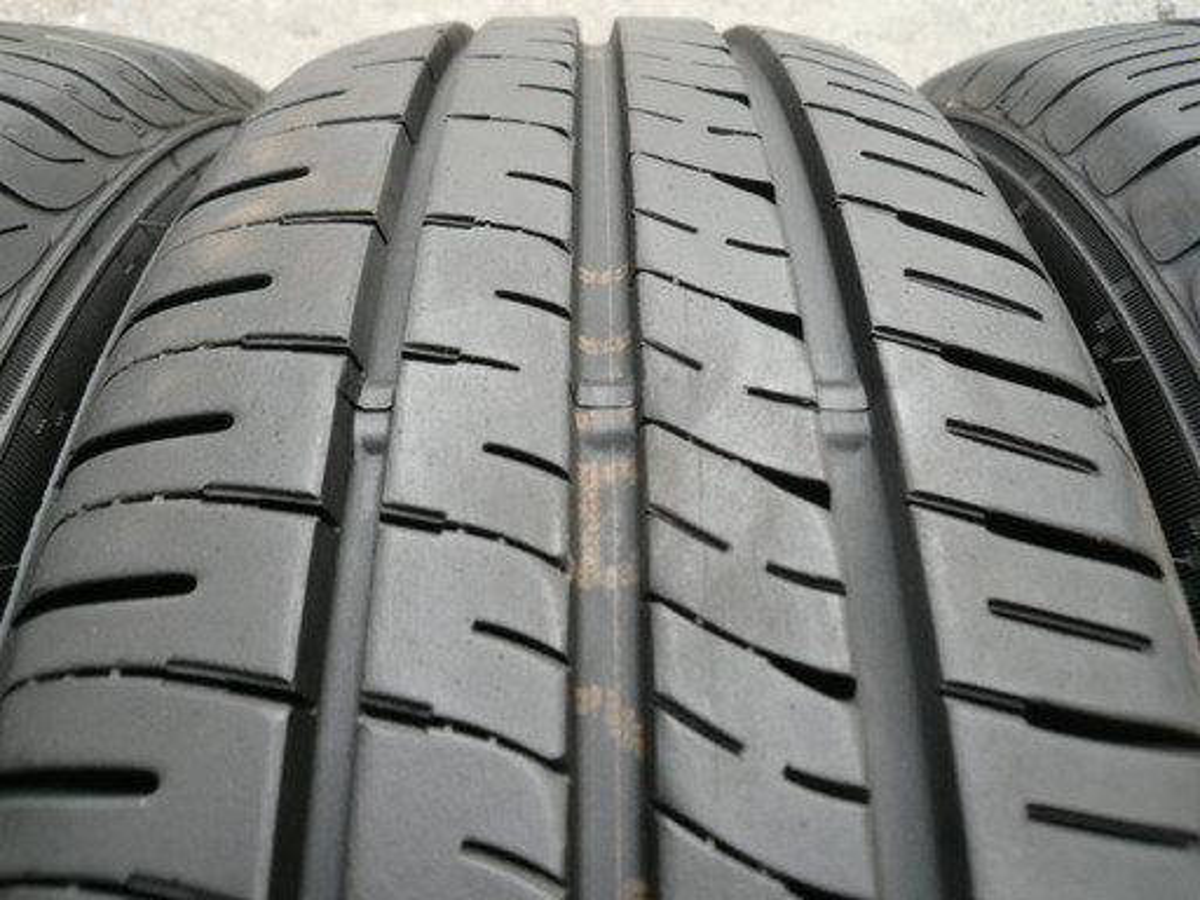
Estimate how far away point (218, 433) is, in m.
0.117
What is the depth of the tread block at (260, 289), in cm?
13.7
